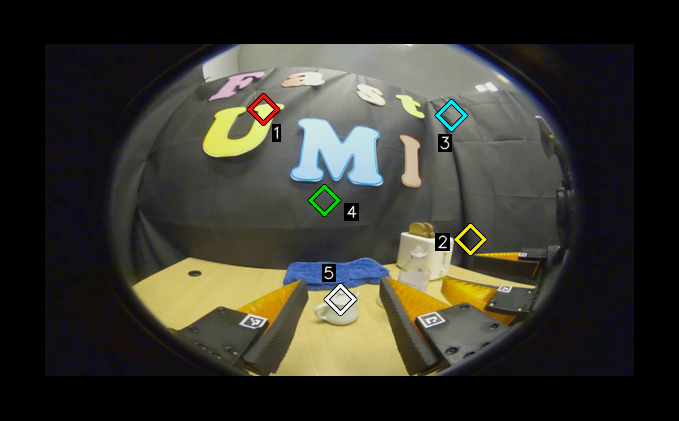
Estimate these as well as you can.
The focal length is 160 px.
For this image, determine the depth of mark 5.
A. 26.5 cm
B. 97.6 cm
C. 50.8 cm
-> A
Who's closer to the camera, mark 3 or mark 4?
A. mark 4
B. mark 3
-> A
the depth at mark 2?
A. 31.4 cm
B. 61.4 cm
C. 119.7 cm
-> B
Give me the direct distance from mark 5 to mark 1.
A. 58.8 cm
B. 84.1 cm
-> B
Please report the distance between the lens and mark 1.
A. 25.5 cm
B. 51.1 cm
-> B
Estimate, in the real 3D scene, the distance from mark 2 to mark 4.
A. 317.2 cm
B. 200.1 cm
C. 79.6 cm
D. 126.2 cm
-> C
